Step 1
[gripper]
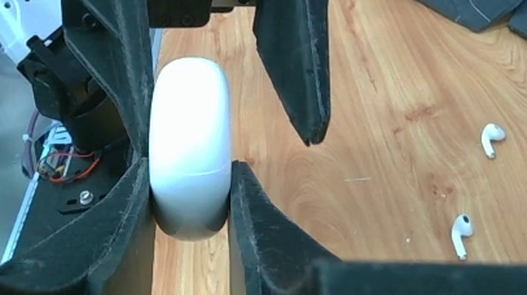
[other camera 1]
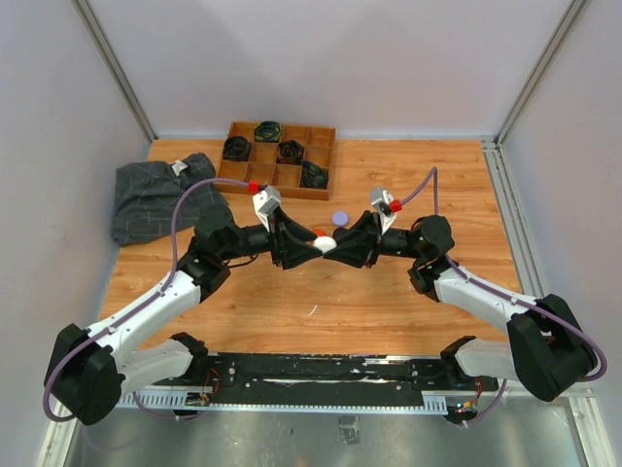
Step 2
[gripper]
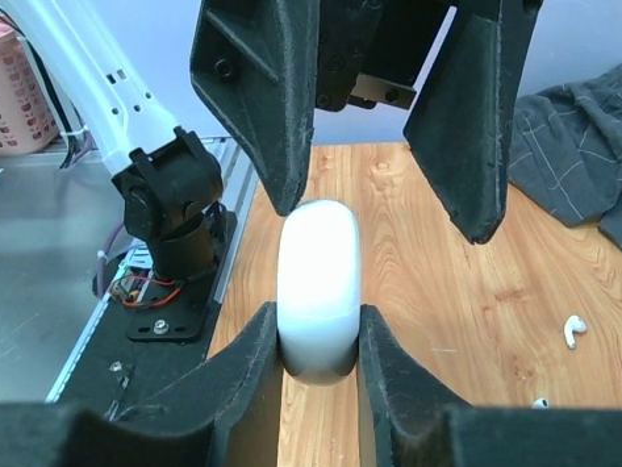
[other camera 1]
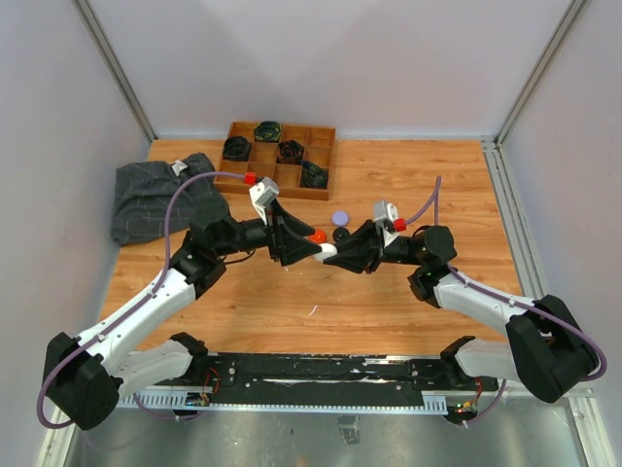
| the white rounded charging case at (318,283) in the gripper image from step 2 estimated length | 2 inches |
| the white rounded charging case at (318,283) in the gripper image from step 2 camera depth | 5 inches |
